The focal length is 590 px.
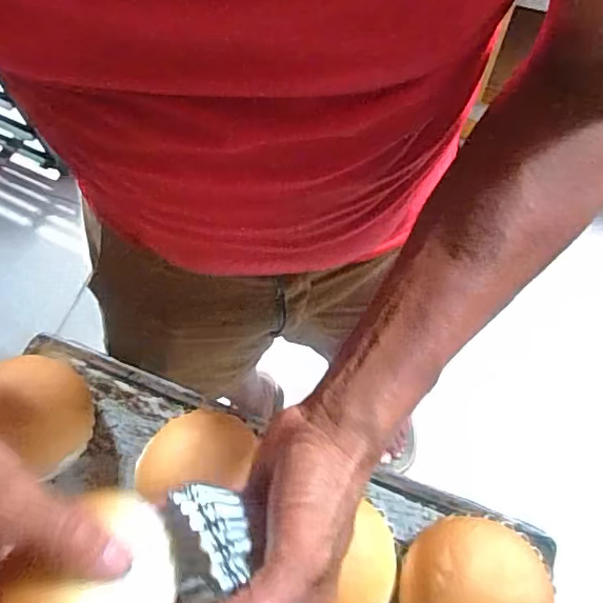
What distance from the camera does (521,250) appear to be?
0.969ft

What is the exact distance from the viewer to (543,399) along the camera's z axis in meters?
1.721

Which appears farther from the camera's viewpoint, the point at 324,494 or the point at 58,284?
the point at 58,284

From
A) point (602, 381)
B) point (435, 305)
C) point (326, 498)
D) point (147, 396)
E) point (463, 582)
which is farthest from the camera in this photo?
point (602, 381)

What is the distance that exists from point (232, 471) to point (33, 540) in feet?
0.614

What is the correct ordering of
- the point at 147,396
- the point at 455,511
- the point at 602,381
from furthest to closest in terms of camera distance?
the point at 602,381 > the point at 147,396 > the point at 455,511

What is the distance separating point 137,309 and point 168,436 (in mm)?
161

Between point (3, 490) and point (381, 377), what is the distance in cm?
17.5

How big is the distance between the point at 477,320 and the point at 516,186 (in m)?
0.068

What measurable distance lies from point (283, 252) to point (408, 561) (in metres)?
0.225

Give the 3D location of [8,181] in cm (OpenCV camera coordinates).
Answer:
(-66.5, -27.2, 132.2)

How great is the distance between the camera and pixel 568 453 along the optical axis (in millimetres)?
1623

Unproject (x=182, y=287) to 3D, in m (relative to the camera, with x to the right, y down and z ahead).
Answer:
(-0.106, -0.012, 0.518)

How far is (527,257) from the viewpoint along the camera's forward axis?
0.297 metres

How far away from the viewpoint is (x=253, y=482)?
32.3cm

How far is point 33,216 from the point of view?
137.7 cm

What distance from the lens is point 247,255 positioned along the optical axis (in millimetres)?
383

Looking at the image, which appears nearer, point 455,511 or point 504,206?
point 504,206

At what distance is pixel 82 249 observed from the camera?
1402mm

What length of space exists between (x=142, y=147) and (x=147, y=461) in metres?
0.236

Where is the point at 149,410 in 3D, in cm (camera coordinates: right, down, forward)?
(-12.5, 9.0, 48.2)

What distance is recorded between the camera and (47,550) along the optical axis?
23.4 centimetres
